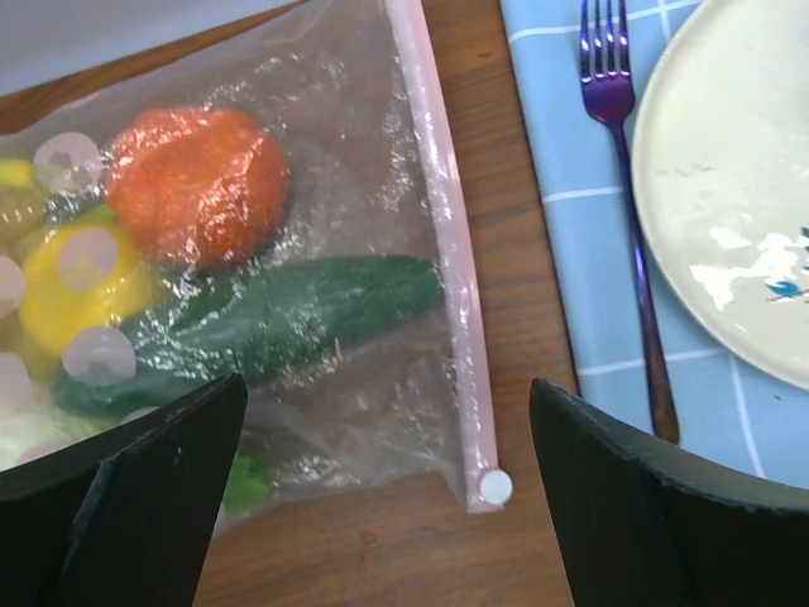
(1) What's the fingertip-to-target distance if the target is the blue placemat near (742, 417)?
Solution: about 6.9 inches
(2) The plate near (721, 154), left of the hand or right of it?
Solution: right
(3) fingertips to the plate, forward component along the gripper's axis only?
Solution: about 4.6 inches
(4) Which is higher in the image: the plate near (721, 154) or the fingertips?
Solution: the plate near (721, 154)
